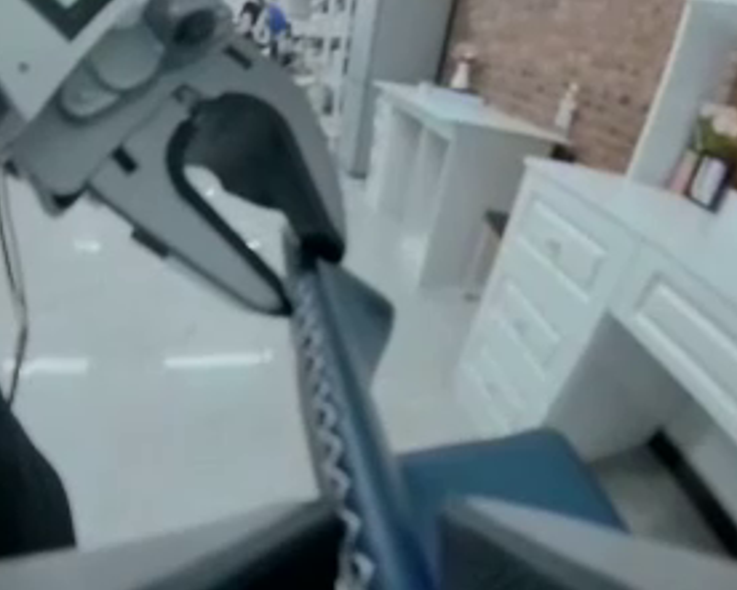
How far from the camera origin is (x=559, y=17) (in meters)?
1.536

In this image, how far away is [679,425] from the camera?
41.21 inches

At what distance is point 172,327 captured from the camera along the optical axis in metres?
1.346

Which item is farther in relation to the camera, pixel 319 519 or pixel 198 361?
pixel 198 361

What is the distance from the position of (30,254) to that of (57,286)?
389 millimetres

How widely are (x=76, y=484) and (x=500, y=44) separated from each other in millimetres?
2683

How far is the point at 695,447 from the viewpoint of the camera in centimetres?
98.0

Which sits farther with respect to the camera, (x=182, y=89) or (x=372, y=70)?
(x=372, y=70)

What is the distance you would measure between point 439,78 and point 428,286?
1.800 m

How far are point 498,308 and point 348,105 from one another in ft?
7.447

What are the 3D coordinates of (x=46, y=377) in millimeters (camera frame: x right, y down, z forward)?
(-1034, 256, 1081)

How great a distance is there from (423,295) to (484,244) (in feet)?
1.156

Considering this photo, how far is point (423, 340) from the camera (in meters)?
1.509

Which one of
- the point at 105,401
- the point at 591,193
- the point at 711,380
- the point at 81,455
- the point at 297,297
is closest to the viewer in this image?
the point at 297,297

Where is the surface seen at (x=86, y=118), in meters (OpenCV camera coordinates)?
(-0.098, -0.061, 0.117)

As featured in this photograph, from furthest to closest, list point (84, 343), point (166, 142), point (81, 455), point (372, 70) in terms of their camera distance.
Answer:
point (372, 70), point (84, 343), point (81, 455), point (166, 142)

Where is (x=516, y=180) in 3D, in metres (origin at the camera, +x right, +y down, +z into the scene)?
(0.623, -0.491, 1.589)

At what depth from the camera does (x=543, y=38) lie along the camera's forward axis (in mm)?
1662

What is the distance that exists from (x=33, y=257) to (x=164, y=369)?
1.099 meters

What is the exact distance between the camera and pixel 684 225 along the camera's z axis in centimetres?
70.7

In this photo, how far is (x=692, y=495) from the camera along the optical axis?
3.155ft

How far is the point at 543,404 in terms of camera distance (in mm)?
863
